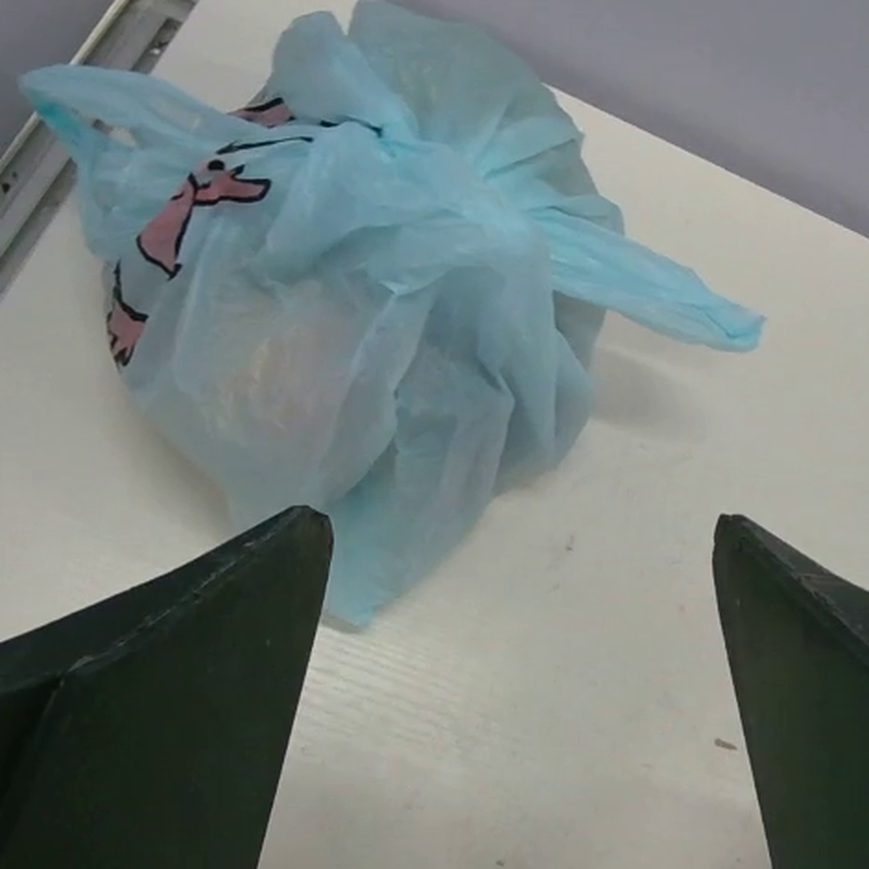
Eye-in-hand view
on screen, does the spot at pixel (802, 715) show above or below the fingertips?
below

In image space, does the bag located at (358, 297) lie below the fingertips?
no

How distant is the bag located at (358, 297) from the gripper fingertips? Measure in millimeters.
151 millimetres

